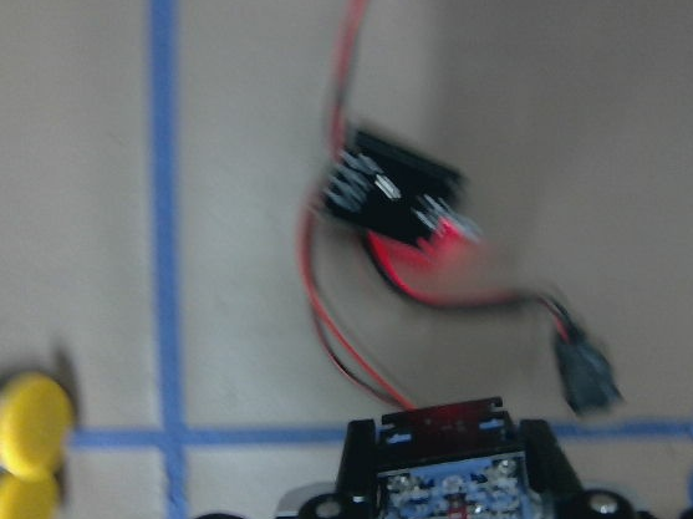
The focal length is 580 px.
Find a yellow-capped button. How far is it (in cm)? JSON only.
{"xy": [37, 416], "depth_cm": 21.9}
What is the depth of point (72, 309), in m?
0.232
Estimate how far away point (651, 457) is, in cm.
26.9
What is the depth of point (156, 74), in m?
0.215
